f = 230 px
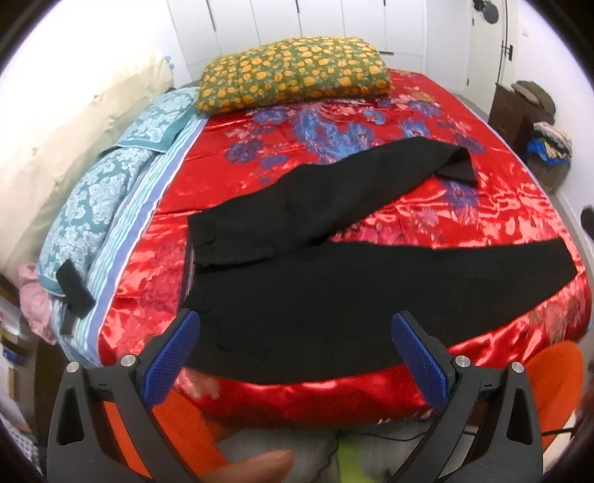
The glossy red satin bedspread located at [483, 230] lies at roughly 0.377 m from the camera.
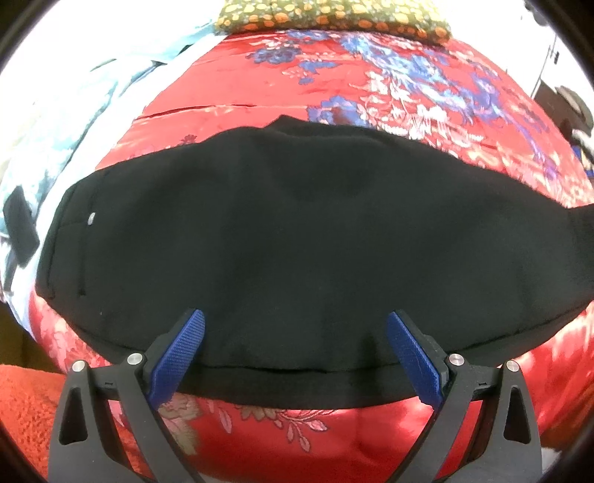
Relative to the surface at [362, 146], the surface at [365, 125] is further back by 0.081 m.
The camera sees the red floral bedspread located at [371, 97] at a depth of 0.281 m.
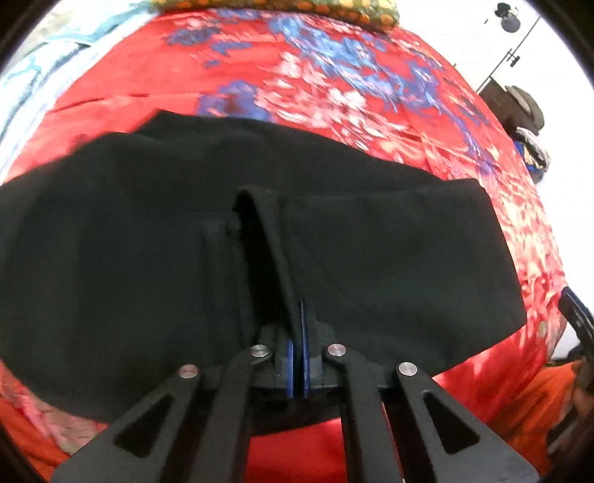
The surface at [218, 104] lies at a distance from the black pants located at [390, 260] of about 0.244 m.
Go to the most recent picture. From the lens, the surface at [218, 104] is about 0.220 m away.
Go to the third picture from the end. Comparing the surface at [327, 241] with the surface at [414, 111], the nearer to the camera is the surface at [327, 241].
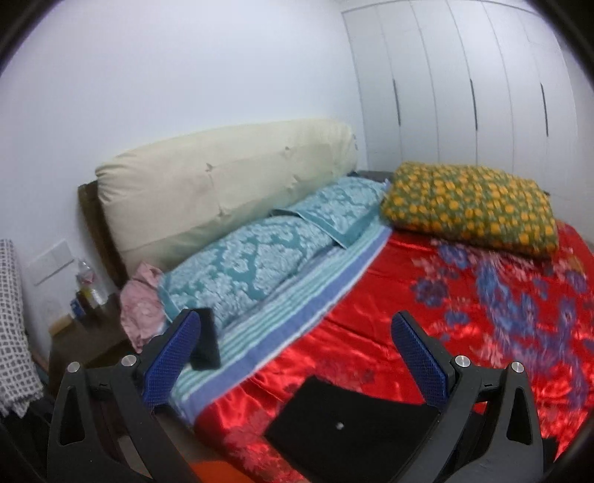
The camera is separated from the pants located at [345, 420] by 0.289 m.
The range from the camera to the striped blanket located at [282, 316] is 0.627 m.
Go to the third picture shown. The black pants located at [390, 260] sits 0.149 m from the camera.
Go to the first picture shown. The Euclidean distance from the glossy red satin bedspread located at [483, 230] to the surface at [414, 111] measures 0.604 m.
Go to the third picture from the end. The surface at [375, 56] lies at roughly 0.365 m from the camera.
